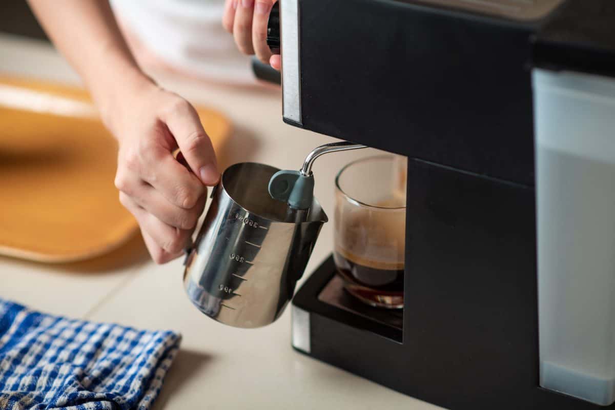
**What's the z-distance of point x=580, y=172 from the camera? (in cm)**
54.2

**Check: the glass cup nearer than 30 cm to camera?**
no

**Camera-to-drip tray range? (in cm)**
69.9

